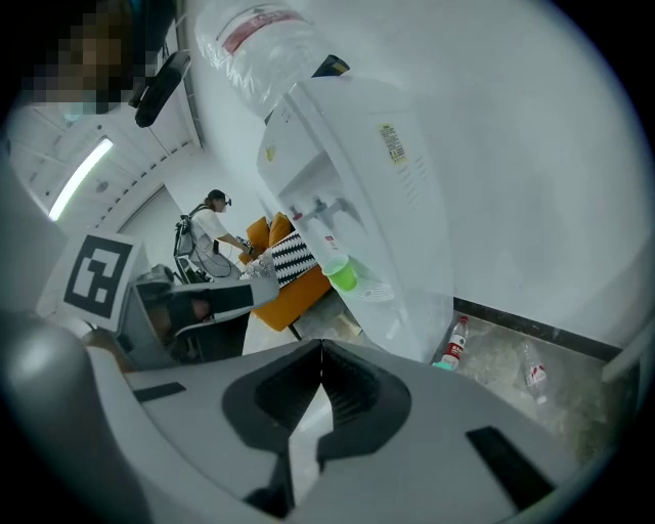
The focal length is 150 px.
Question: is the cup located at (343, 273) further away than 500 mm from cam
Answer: no

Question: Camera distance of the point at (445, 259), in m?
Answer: 0.391 m

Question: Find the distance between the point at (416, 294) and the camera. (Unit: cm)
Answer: 30.2 cm

